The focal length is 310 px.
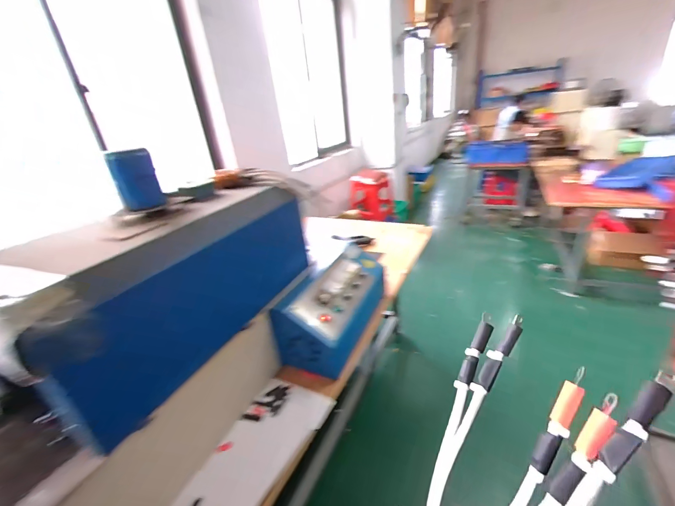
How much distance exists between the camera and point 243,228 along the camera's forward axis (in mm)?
763

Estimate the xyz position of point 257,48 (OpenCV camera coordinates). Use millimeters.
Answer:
(-541, -1387, 2081)

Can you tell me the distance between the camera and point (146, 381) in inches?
23.31

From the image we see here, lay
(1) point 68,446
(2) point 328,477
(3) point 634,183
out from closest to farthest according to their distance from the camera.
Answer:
(1) point 68,446 < (2) point 328,477 < (3) point 634,183

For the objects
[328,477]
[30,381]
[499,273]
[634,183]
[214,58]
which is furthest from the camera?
[499,273]

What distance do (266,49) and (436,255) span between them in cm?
211.5

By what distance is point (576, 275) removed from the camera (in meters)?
2.35

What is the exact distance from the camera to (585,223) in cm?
231.6

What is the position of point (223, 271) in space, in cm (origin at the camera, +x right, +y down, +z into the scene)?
(-26.9, 4.4, 72.7)

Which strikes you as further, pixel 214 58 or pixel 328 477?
pixel 214 58

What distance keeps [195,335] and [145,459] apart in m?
0.25

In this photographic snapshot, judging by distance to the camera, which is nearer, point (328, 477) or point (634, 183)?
point (328, 477)

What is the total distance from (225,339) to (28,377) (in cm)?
36.8

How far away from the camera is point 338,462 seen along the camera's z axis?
5.364ft

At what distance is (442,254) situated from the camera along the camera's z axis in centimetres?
276.3

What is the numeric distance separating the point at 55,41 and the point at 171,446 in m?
1.48

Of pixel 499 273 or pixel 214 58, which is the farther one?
pixel 499 273

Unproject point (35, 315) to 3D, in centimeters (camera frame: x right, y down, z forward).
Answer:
(-43.4, 9.0, 44.2)

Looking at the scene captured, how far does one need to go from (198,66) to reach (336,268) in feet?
5.04

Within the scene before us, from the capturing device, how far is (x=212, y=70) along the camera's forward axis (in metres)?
1.83

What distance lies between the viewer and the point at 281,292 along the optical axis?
0.97 meters

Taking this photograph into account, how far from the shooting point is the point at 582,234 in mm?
2282

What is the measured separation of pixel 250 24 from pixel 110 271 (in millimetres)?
2101
